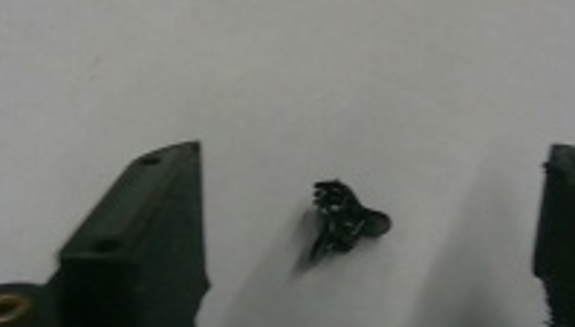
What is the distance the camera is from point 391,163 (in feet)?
0.432

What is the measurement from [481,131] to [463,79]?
0.014 metres

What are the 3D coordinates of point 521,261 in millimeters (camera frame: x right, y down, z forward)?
(46, 19, 120)

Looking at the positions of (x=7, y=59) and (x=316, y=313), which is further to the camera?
(x=7, y=59)

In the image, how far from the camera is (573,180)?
8.4 centimetres

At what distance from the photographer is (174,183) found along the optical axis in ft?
0.285

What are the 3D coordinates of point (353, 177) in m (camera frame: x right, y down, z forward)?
(0.014, 0.003, 0.130)

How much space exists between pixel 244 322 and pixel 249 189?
0.028 meters

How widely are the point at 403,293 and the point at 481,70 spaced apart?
0.058 m

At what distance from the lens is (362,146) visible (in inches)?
5.28

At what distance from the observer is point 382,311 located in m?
0.116

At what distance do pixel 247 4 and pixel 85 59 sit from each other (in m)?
0.041

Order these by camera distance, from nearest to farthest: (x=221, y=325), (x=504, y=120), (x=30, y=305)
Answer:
(x=30, y=305)
(x=221, y=325)
(x=504, y=120)

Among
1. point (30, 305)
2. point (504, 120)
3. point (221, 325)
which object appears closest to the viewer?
point (30, 305)

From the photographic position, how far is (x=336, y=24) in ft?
0.499

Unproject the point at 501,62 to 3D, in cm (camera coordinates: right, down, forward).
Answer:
(5.0, -2.4, 14.5)

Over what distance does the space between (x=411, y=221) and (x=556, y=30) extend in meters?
0.064

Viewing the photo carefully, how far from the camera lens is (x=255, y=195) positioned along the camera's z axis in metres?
0.129

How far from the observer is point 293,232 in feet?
0.407

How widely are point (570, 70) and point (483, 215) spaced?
1.78 inches

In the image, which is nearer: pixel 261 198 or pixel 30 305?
pixel 30 305

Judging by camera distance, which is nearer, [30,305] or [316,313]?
[30,305]

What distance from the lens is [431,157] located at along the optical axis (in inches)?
5.20
